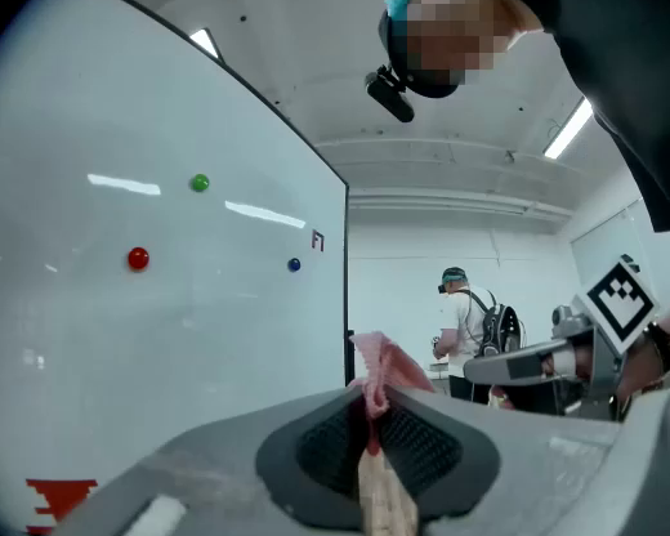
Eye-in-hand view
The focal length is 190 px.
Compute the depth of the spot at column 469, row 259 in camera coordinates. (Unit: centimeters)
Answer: 205.6
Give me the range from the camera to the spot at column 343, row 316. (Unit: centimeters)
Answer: 65.5
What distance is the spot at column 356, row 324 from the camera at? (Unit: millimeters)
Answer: 2173
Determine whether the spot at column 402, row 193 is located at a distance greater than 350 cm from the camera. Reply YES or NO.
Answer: NO.
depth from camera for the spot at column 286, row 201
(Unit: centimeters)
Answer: 52.9
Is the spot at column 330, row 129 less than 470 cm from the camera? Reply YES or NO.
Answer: YES.
